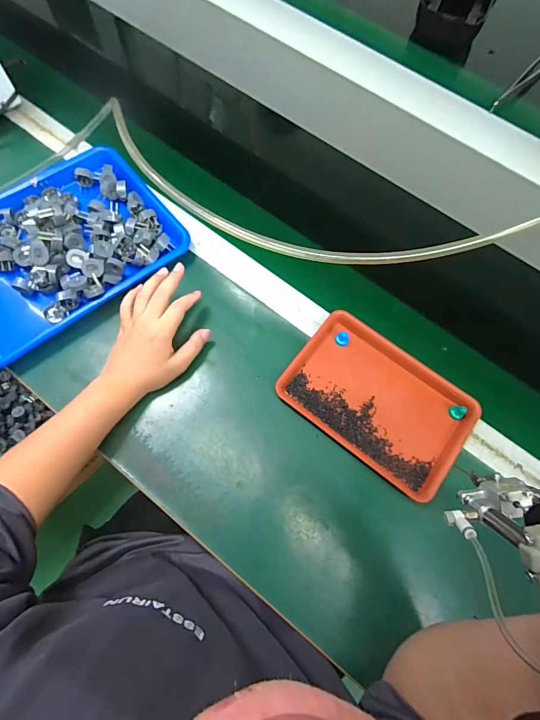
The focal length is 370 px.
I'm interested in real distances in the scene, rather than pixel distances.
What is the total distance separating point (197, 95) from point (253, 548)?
1.56 metres

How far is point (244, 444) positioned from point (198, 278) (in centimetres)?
25.3

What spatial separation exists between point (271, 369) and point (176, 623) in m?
0.30

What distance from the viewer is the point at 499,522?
0.814 ft

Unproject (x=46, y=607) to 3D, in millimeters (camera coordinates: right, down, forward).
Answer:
(-160, 177, 264)

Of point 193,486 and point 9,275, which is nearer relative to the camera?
point 193,486

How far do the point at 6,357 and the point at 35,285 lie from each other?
0.11m

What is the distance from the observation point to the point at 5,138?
2.106 feet

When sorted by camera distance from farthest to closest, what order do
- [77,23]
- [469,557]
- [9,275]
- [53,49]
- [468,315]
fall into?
[77,23] > [53,49] > [468,315] > [9,275] > [469,557]

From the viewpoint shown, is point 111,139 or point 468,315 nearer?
point 111,139

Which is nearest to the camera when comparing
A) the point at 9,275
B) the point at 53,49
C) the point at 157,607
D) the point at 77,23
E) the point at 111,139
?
the point at 157,607

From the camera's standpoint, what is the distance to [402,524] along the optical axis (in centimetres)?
45.8

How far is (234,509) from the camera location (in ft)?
1.50

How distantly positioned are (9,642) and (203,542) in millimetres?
246

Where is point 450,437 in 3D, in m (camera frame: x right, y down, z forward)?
(0.237, 0.101, 0.486)

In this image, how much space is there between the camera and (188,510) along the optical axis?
457mm

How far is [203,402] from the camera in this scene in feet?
1.62

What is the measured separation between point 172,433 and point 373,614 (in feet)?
1.06

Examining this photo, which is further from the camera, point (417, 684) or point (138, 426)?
point (138, 426)

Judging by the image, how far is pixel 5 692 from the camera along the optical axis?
183 mm

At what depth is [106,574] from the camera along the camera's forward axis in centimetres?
41.7

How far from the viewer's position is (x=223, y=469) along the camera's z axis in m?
0.47

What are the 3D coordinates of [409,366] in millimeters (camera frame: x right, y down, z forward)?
(195, 9, 516)
